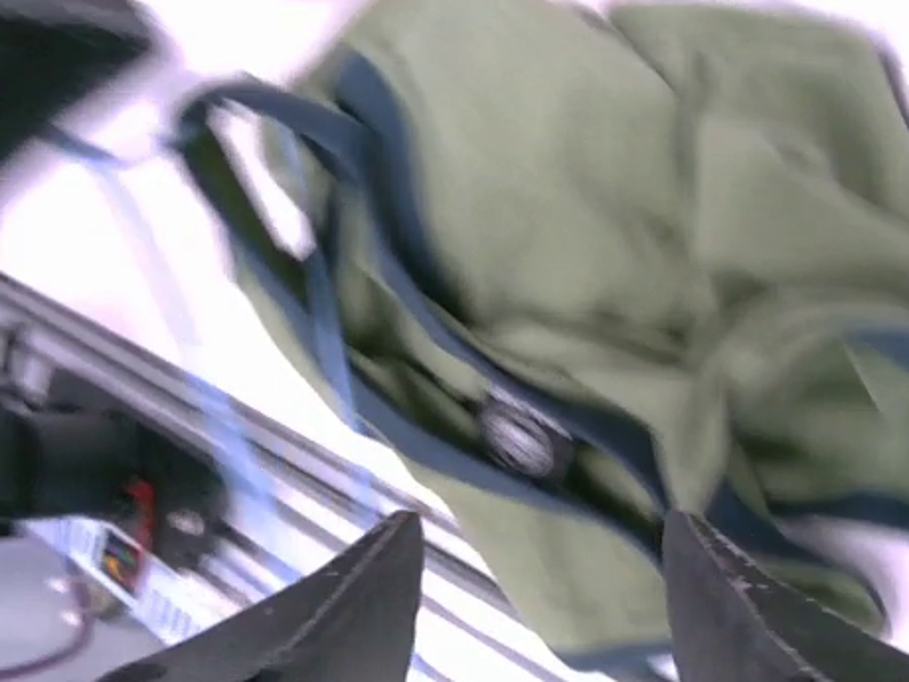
does the gripper's pointing line pass within 20 mm of the green cloth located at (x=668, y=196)
Return a boolean.
False
How far does the hand need to go straight ahead to be even with the green cloth (millimeters)?
133 mm
